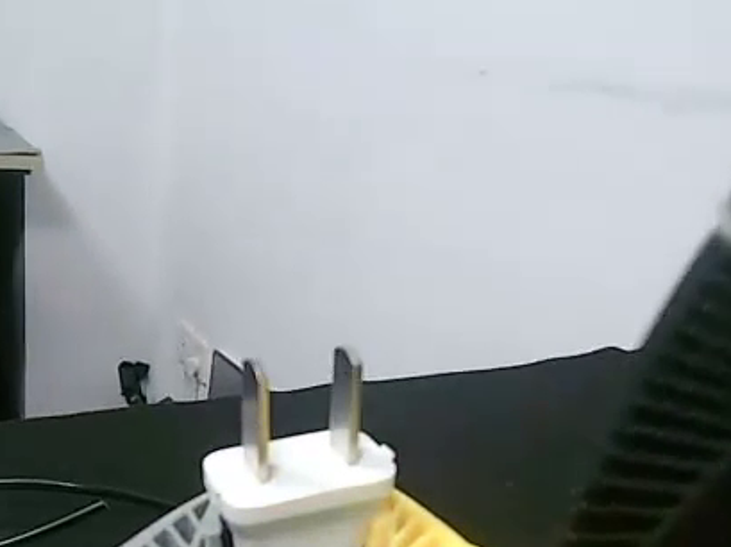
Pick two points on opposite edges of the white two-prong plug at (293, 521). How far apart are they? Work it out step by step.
True size ~ 2.3 cm
Edge pixels: (231, 538), (389, 496)
Apparent size = sqrt((389 - 231)**2 + (538 - 496)**2) = 163 px
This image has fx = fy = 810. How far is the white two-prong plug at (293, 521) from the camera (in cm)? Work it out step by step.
Depth = focal length * true size / apparent size = 810 * 2.3 / 163 = 11.4 cm
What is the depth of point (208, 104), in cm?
122.8
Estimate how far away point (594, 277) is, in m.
0.710
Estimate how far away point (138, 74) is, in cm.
142.3
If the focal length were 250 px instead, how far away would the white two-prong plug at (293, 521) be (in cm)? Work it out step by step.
Depth = focal length * true size / apparent size = 250 * 2.3 / 163 = 3.5 cm
